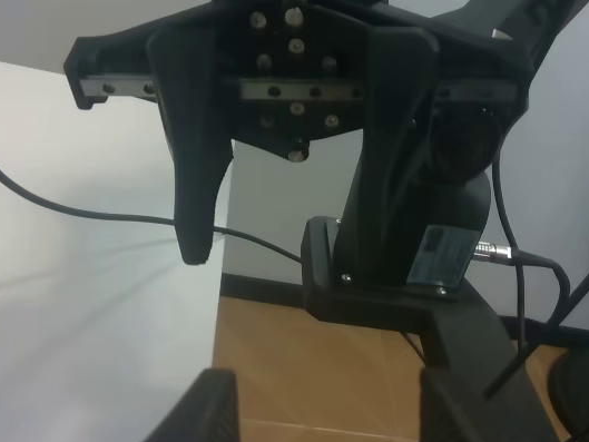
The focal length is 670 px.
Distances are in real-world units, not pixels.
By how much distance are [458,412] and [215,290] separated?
0.369 metres

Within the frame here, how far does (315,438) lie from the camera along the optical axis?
4.025 ft

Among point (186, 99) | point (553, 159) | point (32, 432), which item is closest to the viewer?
point (186, 99)

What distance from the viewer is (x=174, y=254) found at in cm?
47.7

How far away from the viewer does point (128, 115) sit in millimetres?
600

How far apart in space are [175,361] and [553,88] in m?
0.897

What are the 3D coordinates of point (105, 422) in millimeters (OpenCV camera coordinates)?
(-100, 107, 365)

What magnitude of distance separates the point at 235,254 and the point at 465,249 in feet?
3.572

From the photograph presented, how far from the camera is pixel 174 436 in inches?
3.78

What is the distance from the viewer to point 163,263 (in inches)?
18.42

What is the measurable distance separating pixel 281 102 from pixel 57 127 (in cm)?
41.5

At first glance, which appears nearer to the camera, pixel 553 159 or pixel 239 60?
pixel 239 60

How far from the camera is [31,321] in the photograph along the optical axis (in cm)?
40.4

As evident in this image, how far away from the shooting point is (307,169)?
1191mm

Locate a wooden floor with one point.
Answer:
[286,370]

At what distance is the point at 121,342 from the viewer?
0.408 m

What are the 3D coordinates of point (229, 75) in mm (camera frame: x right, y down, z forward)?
(-18, -40, 184)
